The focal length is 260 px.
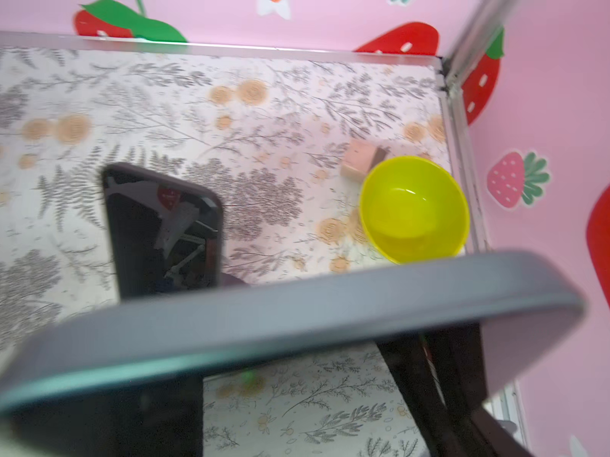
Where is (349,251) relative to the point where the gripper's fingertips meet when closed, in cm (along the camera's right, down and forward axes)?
(4.6, -2.4, 19.7)

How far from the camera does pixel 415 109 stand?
1.123ft

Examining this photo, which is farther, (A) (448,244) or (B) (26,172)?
(B) (26,172)

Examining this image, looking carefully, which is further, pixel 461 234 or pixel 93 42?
pixel 93 42

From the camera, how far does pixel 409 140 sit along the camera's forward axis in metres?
0.330

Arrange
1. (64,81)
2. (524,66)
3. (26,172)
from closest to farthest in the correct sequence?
1. (524,66)
2. (26,172)
3. (64,81)

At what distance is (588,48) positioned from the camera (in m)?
0.211

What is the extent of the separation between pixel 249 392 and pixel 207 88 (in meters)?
0.341

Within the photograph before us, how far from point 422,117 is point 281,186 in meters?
0.213

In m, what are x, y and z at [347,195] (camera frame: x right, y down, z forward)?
(0.053, -0.037, 0.309)

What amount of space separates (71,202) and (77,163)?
0.045m

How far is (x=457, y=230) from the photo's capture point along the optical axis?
0.253 metres

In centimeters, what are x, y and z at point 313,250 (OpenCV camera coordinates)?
(1.1, 2.3, 29.2)

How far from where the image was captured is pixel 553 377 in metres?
0.249

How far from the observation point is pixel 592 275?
0.686ft

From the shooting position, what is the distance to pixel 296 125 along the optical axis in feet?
1.092

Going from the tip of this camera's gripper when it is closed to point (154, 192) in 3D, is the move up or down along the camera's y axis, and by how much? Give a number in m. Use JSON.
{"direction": "up", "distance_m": 0.066}

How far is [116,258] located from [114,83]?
290 millimetres

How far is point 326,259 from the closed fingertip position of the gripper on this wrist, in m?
0.196

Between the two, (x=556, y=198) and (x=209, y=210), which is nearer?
(x=209, y=210)

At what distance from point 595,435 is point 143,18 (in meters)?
0.657

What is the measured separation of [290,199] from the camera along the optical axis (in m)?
0.307

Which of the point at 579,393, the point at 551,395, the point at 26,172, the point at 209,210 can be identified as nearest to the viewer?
the point at 209,210

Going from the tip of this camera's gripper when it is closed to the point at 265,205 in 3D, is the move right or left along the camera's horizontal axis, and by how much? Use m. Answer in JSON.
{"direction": "left", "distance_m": 0.051}

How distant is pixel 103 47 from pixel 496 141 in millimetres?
545

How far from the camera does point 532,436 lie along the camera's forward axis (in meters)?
0.274

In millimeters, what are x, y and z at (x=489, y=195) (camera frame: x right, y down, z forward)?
(256, -43, 337)
